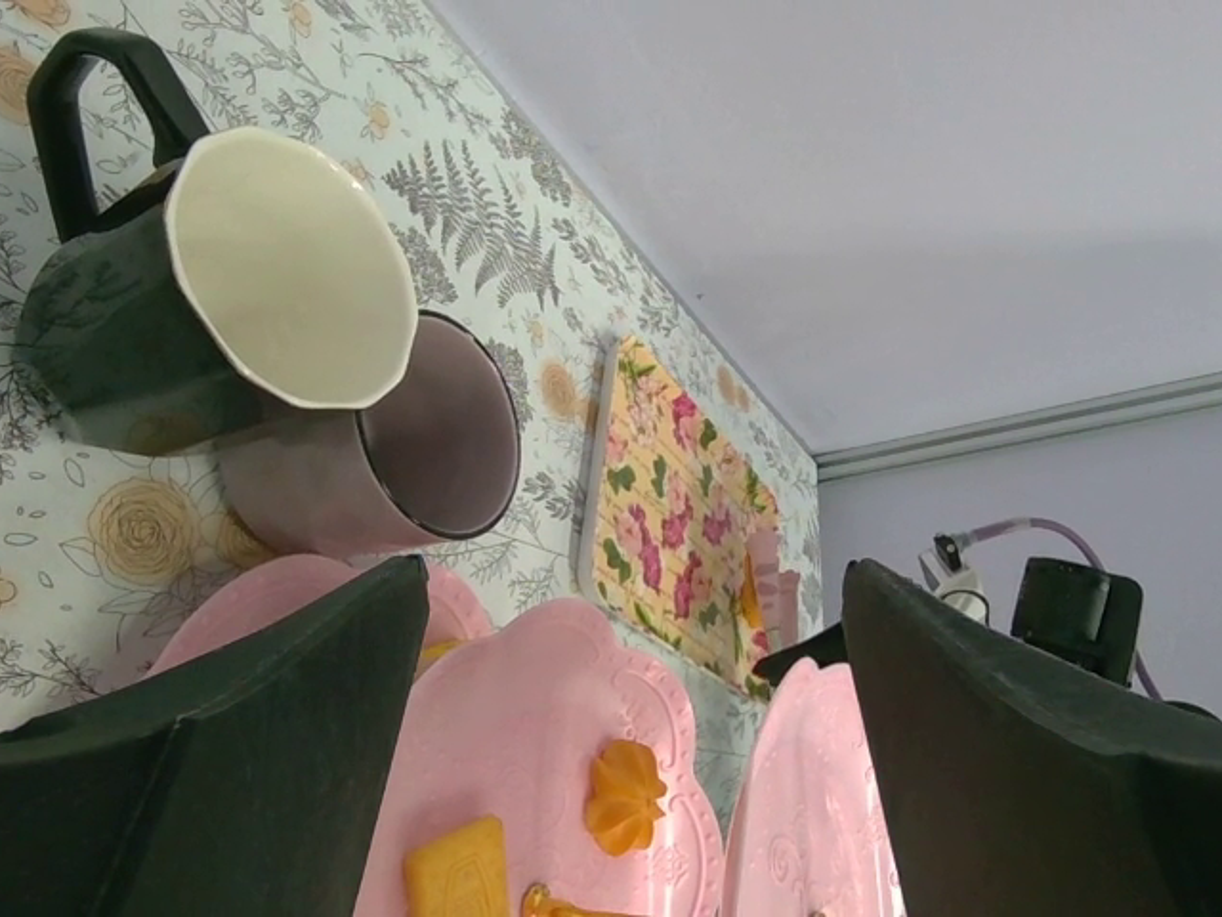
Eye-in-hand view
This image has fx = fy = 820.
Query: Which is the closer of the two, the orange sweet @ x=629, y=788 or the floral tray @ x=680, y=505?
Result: the orange sweet
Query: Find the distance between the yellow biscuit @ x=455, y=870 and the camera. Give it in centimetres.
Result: 23.9 centimetres
